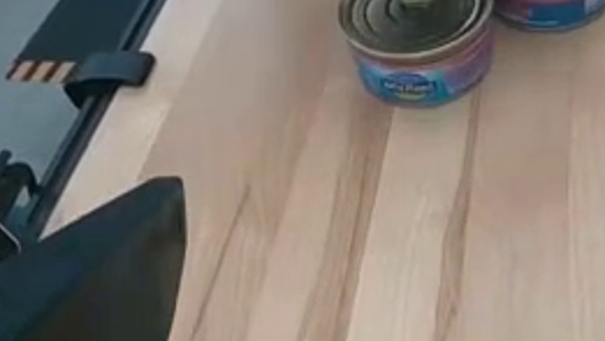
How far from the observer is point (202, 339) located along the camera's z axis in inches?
14.06

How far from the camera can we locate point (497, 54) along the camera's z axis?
0.419 meters

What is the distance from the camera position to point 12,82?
1.908 m

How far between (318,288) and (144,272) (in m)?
0.270

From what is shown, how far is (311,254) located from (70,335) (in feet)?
0.981

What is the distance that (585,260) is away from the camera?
33.0 centimetres

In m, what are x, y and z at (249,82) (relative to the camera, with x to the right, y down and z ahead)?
(-0.032, -0.055, 0.457)

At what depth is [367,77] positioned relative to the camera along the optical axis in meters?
0.414

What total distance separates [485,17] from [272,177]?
0.465ft

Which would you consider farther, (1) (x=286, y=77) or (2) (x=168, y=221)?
(1) (x=286, y=77)

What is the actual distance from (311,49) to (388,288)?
17.4 centimetres

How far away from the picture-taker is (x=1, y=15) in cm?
214.0

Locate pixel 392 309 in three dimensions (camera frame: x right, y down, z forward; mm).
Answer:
(41, 61, 341)

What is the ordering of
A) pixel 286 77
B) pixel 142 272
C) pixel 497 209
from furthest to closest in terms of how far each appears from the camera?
pixel 286 77 > pixel 497 209 > pixel 142 272

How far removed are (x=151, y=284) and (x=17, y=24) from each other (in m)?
2.174

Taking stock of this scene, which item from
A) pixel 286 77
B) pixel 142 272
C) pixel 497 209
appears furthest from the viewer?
pixel 286 77

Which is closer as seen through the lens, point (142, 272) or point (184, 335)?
point (142, 272)

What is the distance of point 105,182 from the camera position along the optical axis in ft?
1.432

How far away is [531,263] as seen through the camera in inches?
13.22

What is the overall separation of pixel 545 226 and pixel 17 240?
0.279 metres

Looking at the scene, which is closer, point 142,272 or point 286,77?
point 142,272

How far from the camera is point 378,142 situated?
0.402 meters

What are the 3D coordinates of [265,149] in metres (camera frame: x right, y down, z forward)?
(-0.020, -0.012, 0.420)
